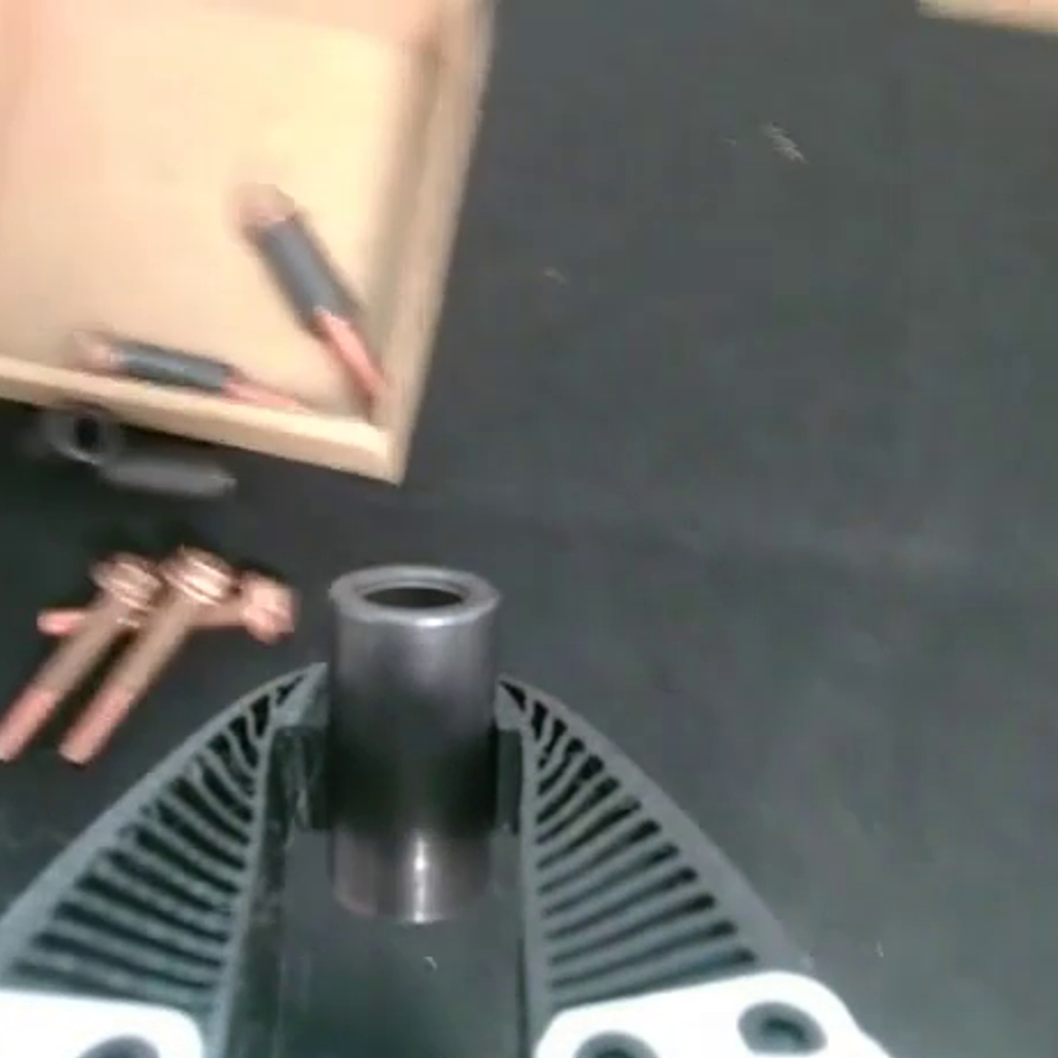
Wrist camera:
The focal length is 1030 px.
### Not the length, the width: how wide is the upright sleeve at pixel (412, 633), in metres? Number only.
0.02

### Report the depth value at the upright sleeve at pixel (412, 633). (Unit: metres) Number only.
0.11

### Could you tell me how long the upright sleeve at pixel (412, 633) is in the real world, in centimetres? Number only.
4

